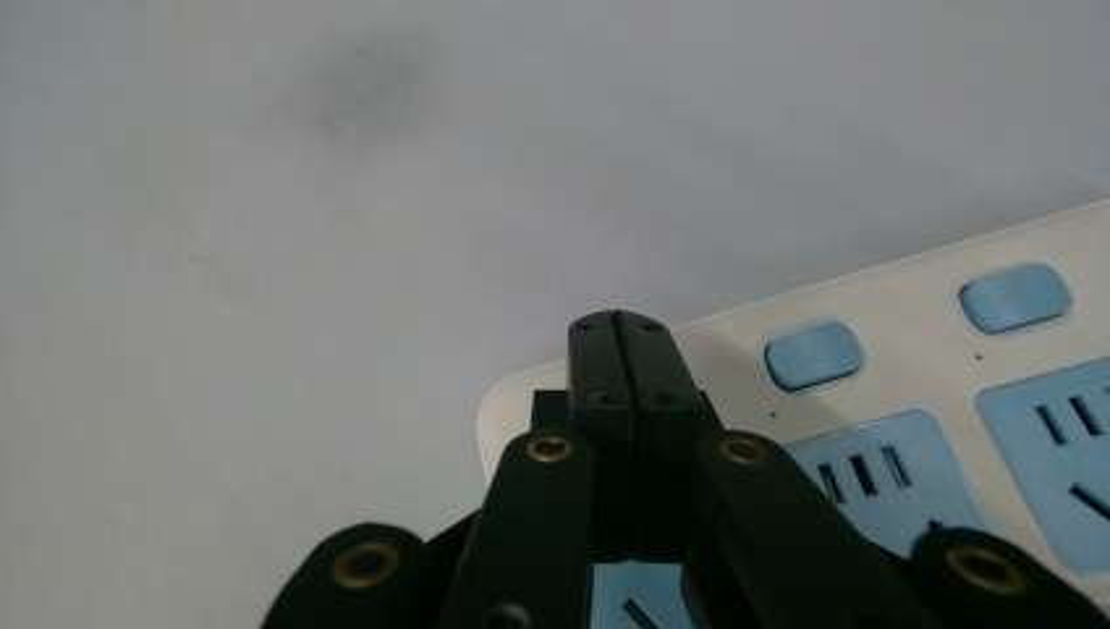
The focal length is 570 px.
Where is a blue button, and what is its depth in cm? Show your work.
Position in the image: (1019, 297)
Opposite edges: (967, 313), (1065, 284)
Size in pixels = sqrt((1065 - 967)^2 + (313 - 284)^2) = 102 px
Physical size ≈ 2.0 cm
Distance from the camera = focal length * physical size / size in pixels = 570 * 2.0 / 102 = 11.2 cm
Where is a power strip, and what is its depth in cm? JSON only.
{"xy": [920, 370], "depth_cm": 11.4}
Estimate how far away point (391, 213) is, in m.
0.185
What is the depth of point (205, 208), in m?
0.201
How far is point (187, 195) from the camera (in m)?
0.205
